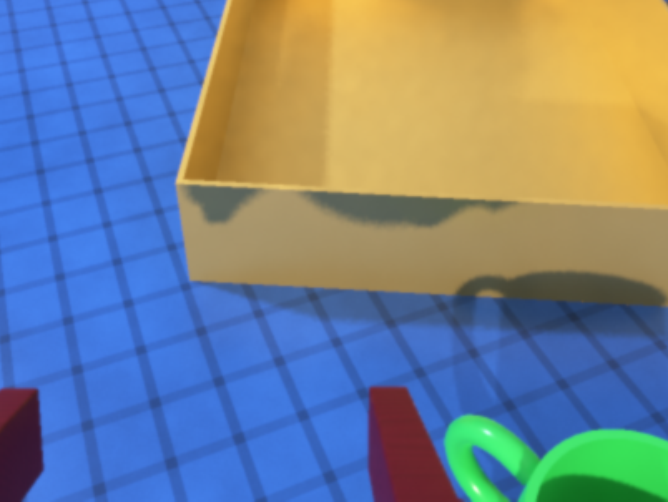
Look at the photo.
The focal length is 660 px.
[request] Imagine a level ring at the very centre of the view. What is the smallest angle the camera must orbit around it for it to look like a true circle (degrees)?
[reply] 42
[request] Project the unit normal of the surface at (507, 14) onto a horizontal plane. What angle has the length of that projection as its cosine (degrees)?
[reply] 90
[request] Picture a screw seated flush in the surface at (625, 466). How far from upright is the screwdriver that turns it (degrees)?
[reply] 88
